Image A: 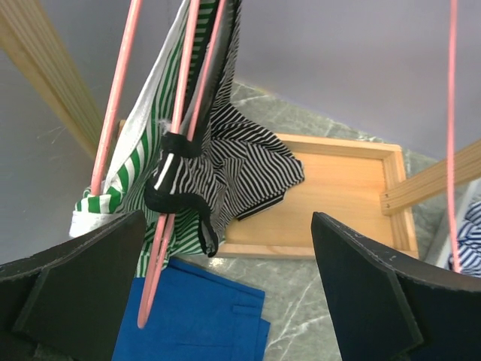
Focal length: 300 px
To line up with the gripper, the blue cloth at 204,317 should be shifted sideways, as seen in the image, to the right.
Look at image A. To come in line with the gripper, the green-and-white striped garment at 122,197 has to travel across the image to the right.
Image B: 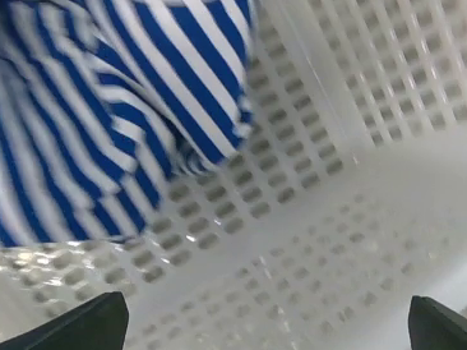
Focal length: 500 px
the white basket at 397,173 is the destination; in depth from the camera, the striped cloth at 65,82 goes farther
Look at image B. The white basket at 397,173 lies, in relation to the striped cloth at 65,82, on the right side of it in the image.
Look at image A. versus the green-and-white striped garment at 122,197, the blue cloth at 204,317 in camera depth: farther
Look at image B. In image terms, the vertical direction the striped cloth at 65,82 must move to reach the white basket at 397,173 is down.
